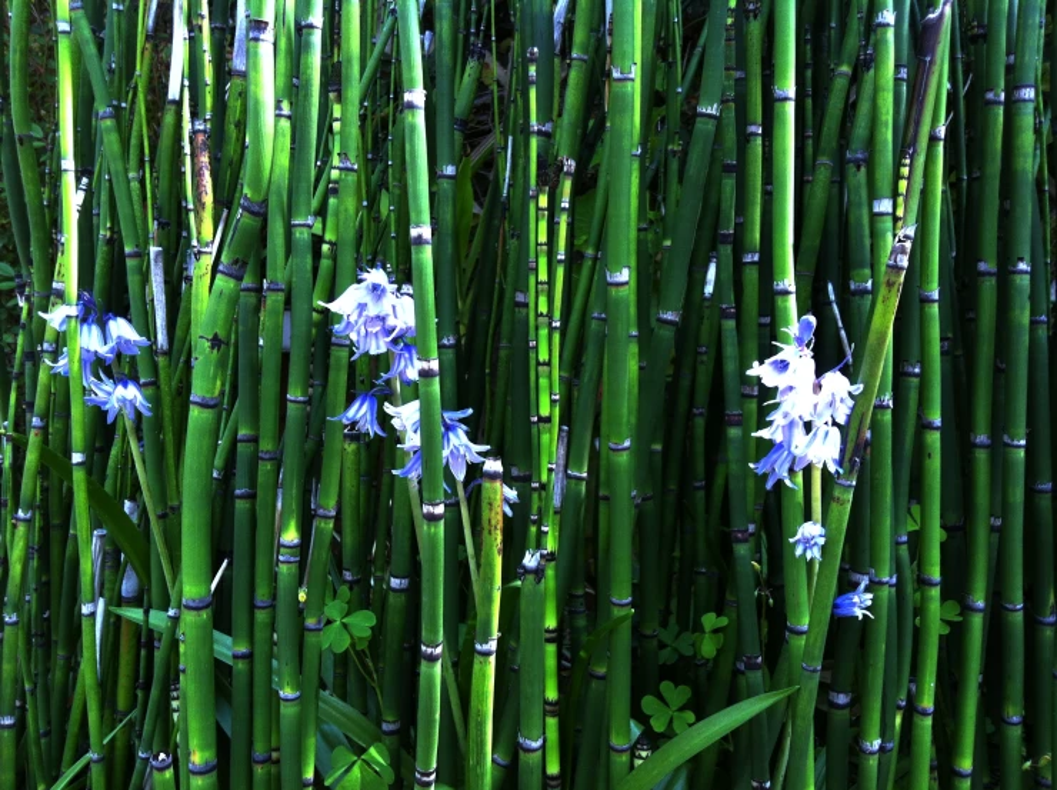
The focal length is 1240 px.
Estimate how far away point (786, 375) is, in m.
0.493
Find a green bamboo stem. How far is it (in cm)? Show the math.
Location: (927, 443)
Edges: (922, 780), (944, 60)
Apparent size = sqrt((944 - 922)^2 + (780 - 60)^2) = 720 px
Real size ≈ 34.1 cm
Depth = focal length * real size / apparent size = 1240 * 34.1 / 720 = 58.7 cm
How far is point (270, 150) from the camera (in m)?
0.513
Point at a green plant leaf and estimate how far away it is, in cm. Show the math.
Location: (100, 509)
Edges: (19, 433), (149, 577)
Apparent size = sqrt((149 - 19)^2 + (577 - 433)^2) = 194 px
Real size ≈ 10.0 cm
Depth = focal length * real size / apparent size = 1240 * 10.0 / 194 = 63.9 cm
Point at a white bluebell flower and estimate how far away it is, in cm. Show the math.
Location: (117, 397)
Edges: (89, 385), (149, 406)
Apparent size = sqrt((149 - 89)^2 + (406 - 385)^2) = 64 px
Real size ≈ 3.1 cm
Depth = focal length * real size / apparent size = 1240 * 3.1 / 64 = 60.1 cm
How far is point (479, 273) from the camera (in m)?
0.678
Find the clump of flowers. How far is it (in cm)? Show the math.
Location: (392, 336)
Edges: (354, 285), (506, 499)
Apparent size = sqrt((506 - 354)^2 + (499 - 285)^2) = 262 px
Real size ≈ 11.1 cm
Depth = focal length * real size / apparent size = 1240 * 11.1 / 262 = 52.5 cm
